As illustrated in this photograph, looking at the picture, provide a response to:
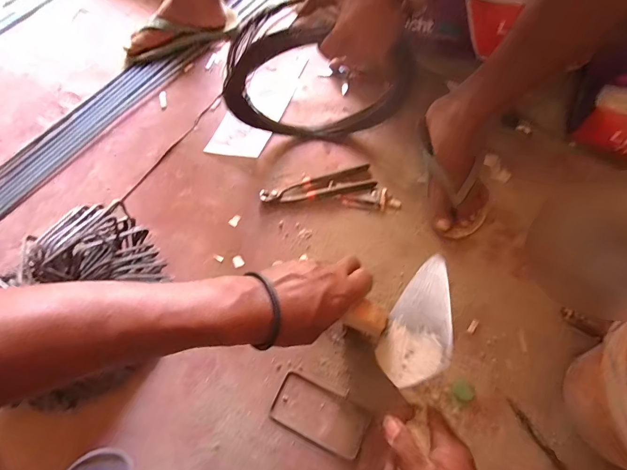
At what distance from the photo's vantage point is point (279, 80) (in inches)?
32.68

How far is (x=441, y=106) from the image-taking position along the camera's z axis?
0.637m

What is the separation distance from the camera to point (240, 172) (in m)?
0.736

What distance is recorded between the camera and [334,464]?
0.517 metres

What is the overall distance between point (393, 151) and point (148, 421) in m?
0.659

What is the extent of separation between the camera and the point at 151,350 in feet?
0.867

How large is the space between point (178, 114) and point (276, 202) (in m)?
0.328

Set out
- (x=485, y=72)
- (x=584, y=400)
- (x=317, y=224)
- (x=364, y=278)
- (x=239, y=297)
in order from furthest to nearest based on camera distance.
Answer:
(x=317, y=224) > (x=485, y=72) > (x=584, y=400) > (x=364, y=278) > (x=239, y=297)

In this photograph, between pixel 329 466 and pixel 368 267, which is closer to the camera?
pixel 329 466

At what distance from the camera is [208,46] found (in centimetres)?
87.1

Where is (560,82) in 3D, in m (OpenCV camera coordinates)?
(0.491, -0.304, 0.717)

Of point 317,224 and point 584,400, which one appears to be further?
point 317,224

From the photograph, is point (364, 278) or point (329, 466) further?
point (329, 466)

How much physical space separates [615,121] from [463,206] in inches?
13.01

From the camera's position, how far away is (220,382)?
559 mm

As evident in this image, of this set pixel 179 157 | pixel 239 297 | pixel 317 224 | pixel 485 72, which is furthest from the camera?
pixel 179 157

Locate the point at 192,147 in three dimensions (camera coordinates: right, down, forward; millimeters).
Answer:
(-254, -184, 758)

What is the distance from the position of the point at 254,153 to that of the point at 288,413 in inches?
19.41

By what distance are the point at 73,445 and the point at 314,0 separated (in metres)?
0.759

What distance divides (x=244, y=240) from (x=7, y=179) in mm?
504

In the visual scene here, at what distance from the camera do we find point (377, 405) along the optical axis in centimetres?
54.1

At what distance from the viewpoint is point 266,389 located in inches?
21.80

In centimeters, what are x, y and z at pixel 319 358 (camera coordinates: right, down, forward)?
(1.0, 19.7, 57.5)
